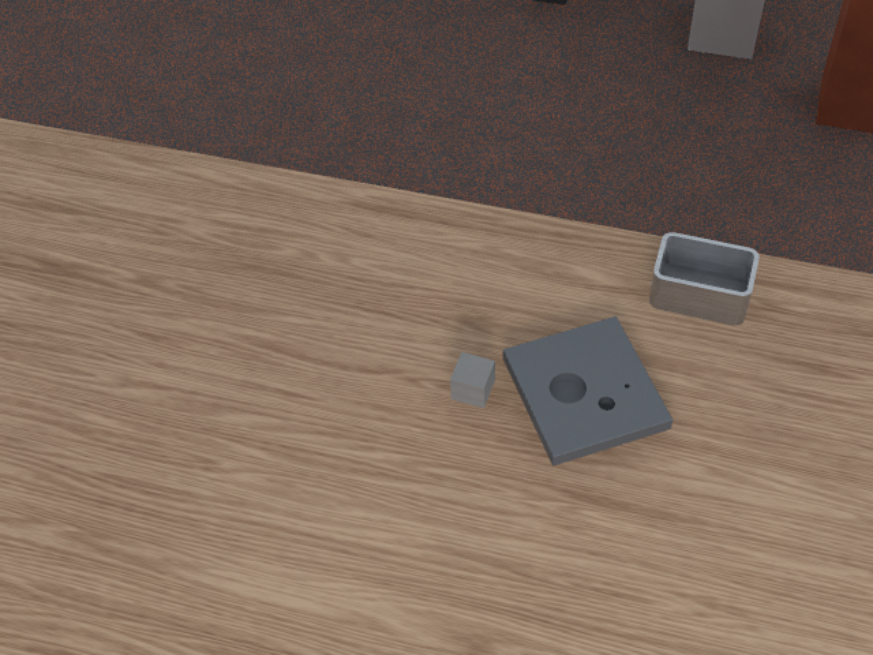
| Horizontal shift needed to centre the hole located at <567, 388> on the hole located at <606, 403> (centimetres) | 4 cm |
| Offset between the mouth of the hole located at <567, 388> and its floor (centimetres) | 1 cm |
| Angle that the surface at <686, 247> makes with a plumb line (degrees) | 0 deg |
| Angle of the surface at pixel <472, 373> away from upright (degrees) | 90 deg |
